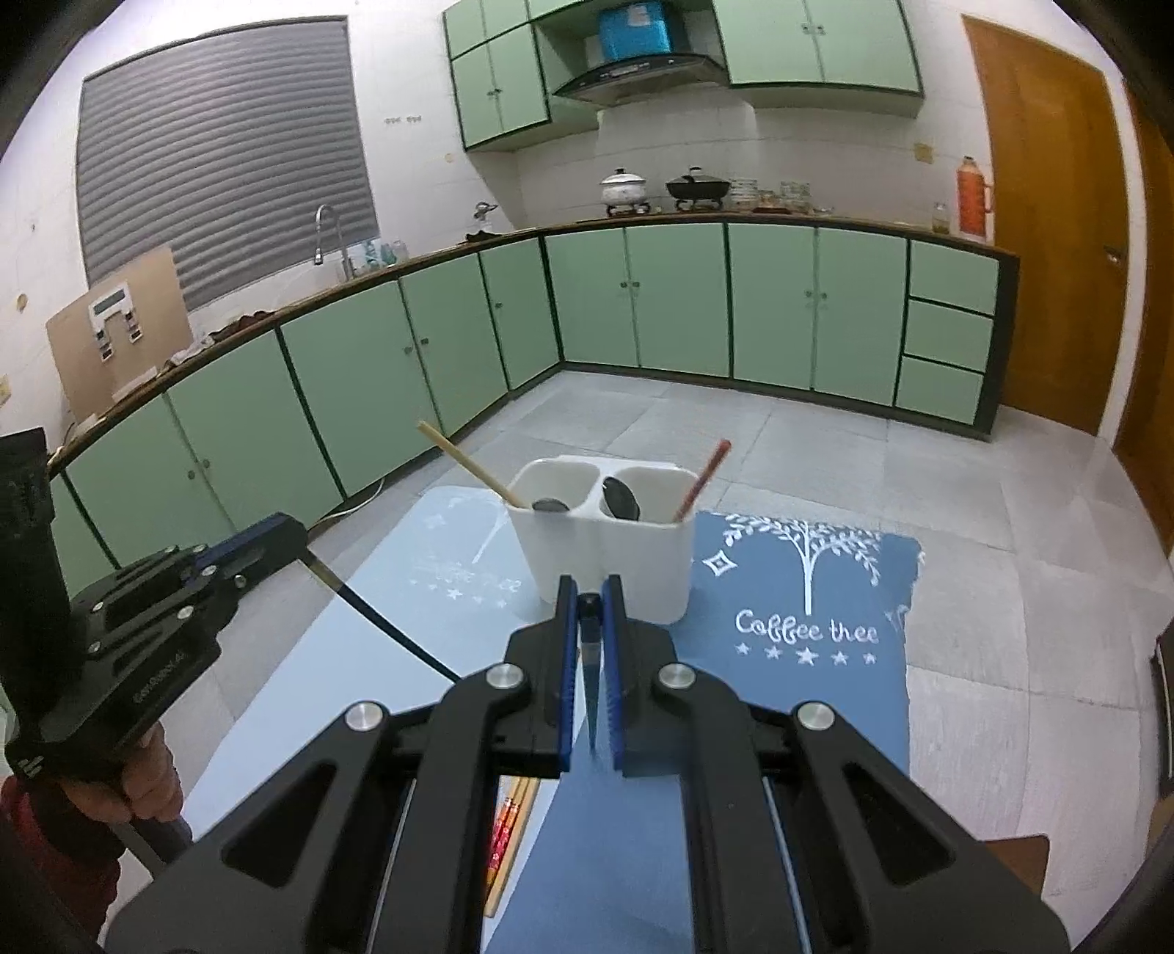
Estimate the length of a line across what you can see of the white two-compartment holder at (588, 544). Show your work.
Physical size ≈ 13.9 cm
Opposite edges: (516, 531), (692, 545)
Size in pixels = sqrt((692 - 516)^2 + (545 - 531)^2) = 177 px
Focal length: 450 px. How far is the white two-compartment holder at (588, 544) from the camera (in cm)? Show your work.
Distance = focal length * physical size / size in pixels = 450 * 13.9 / 177 = 35.3 cm
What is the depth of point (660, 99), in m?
1.71
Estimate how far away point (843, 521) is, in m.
1.15
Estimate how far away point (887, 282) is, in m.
1.28
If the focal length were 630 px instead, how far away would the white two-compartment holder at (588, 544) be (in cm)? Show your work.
Distance = focal length * physical size / size in pixels = 630 * 13.9 / 177 = 49.5 cm
